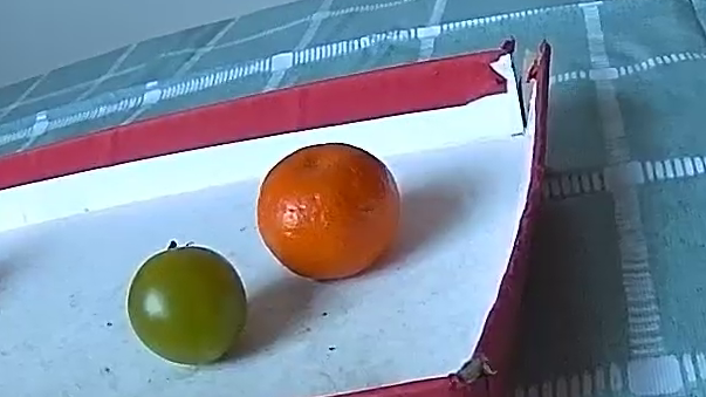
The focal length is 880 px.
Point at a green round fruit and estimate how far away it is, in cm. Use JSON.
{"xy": [183, 295], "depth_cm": 23.9}
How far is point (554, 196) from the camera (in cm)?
29.3
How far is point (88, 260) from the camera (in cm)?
33.0
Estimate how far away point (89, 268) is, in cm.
32.2
